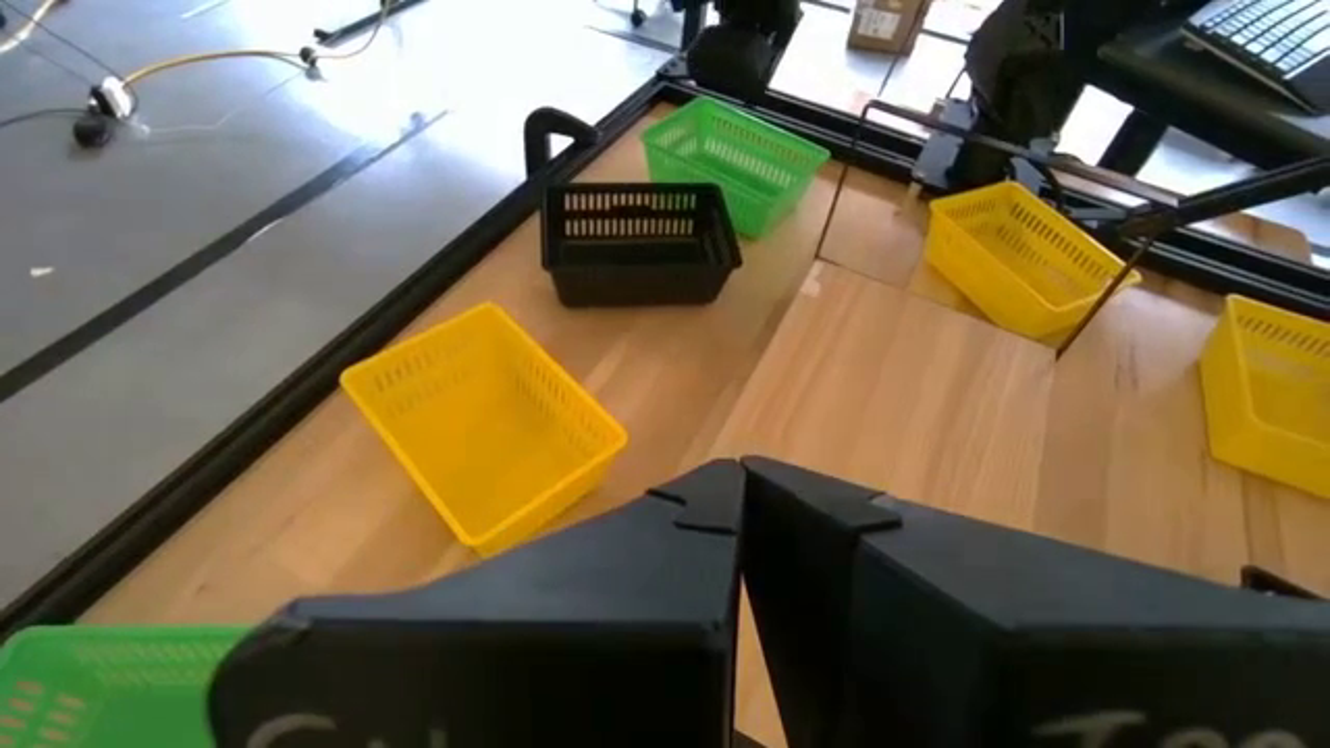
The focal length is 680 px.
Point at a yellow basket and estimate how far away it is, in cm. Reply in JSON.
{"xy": [506, 443], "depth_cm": 45.8}
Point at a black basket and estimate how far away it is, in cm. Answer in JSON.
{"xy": [639, 246], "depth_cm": 60.3}
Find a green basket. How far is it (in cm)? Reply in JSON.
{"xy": [717, 146], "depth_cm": 71.1}
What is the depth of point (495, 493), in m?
0.433
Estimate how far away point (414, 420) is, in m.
0.452
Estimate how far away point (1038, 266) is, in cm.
66.5
